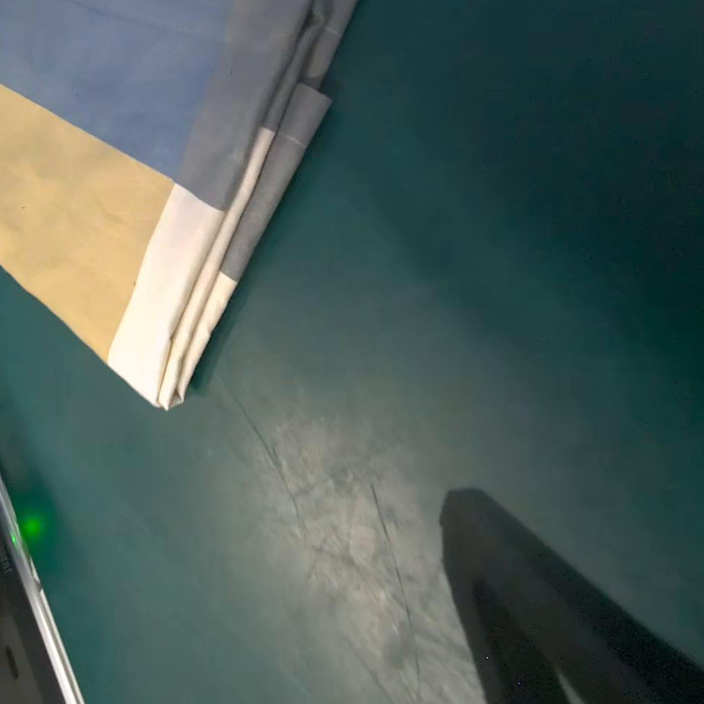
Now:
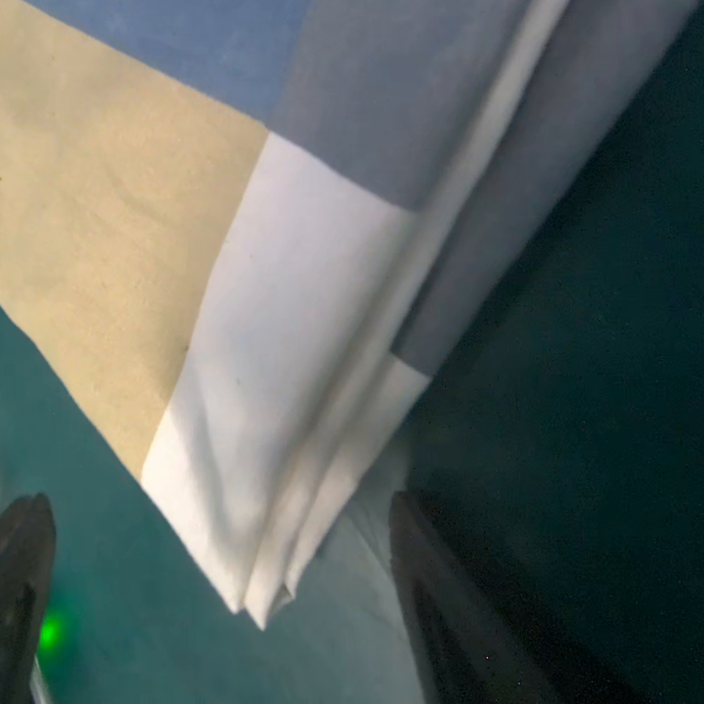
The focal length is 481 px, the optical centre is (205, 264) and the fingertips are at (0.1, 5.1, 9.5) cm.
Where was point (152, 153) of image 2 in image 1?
[120, 192]
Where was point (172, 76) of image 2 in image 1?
[132, 157]
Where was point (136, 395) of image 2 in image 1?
[106, 313]
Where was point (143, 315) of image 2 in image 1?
[112, 271]
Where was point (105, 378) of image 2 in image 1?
[89, 307]
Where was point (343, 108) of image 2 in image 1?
[201, 174]
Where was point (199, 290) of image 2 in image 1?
[141, 255]
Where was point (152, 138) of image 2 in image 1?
[121, 185]
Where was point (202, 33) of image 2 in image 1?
[147, 138]
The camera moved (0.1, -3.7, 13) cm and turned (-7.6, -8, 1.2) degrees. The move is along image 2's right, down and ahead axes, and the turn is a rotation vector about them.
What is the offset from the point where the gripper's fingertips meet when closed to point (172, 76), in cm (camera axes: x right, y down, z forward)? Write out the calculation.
Same point in image 1: (132, 157)
Lens distortion: small, but non-square pixels can throw off triangulation
Estimated depth ≈ 11.4 cm
Right of the camera ≈ -0.8 cm
Down from the camera ≈ -4.1 cm
Offset = (right, down, depth) - fingertips = (-0.8, -4.1, 11.4) - (0.1, 5.1, 9.5) = (-0.9, -9.2, 1.9) cm
Between the fingers? no
